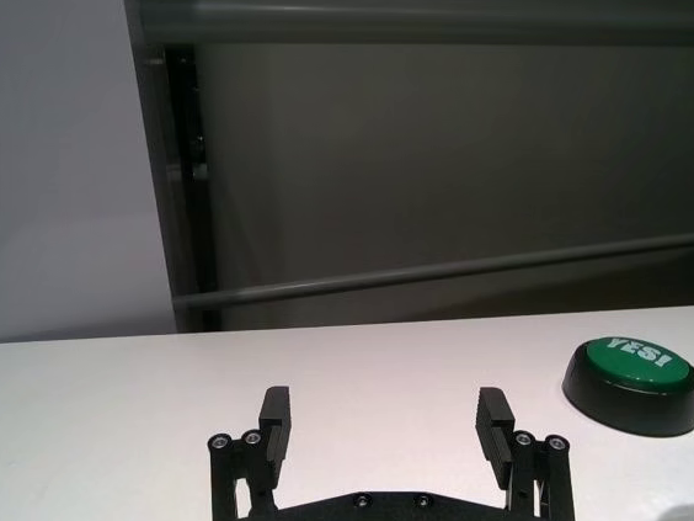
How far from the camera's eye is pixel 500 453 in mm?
136

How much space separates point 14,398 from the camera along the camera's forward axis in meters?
0.380

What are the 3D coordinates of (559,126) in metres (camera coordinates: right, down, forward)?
(0.427, -0.270, 0.960)

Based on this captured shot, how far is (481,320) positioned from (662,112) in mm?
824

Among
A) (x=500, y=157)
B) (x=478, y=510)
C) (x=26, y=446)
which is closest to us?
(x=478, y=510)

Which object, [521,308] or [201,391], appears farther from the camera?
[521,308]

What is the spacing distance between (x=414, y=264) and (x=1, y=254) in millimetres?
712

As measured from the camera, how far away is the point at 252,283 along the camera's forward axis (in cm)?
95.4

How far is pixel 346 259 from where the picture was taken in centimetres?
96.6

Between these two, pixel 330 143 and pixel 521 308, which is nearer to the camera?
pixel 330 143

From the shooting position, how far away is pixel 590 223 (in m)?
1.054

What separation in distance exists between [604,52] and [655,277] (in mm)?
518

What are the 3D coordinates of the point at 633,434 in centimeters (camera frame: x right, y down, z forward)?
(18.8, 11.4, 30.8)

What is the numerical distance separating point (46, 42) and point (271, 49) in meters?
0.461

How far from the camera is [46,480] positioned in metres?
0.293

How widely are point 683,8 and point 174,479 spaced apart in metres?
1.128

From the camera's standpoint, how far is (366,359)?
1.370ft

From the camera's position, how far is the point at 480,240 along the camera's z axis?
1014 mm

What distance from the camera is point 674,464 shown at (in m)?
0.281

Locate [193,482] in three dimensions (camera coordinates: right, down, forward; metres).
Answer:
(-0.092, 0.133, 0.287)

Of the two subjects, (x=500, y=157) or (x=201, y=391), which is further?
(x=500, y=157)

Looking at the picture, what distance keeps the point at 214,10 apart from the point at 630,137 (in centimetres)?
86.7

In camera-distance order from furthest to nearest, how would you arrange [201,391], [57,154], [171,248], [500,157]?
[500,157] → [171,248] → [57,154] → [201,391]
